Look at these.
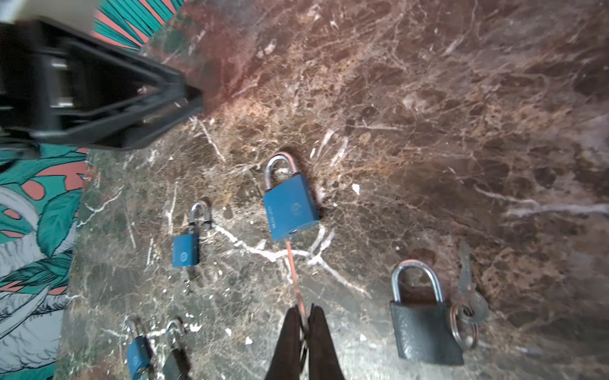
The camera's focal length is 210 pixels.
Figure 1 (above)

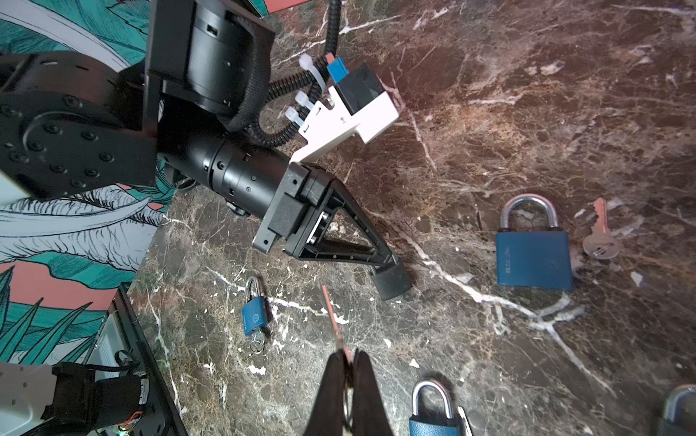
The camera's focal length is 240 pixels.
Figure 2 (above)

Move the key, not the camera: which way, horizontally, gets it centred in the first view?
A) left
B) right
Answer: A
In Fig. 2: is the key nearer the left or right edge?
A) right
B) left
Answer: A
